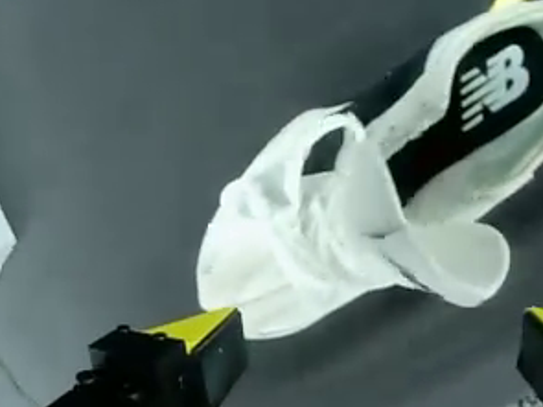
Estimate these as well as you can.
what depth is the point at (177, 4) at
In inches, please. 10.6in.
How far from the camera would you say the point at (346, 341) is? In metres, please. 0.278m.
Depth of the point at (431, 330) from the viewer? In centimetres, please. 26.3cm.
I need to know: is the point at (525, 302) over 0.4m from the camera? Nope.
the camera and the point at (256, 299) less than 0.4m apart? Yep.
